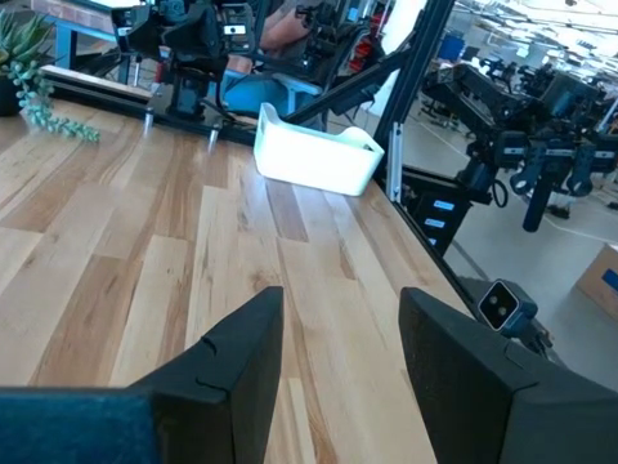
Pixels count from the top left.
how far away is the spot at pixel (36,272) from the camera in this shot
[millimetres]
329 mm, roughly.
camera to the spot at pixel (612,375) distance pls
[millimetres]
Approximately 2312 mm.
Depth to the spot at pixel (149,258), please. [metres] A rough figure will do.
0.39 m from the camera.
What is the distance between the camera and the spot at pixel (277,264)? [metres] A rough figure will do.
The depth is 0.45 m.
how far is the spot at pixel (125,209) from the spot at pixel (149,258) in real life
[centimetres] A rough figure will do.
roughly 9 cm
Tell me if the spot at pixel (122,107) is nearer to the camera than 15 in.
no
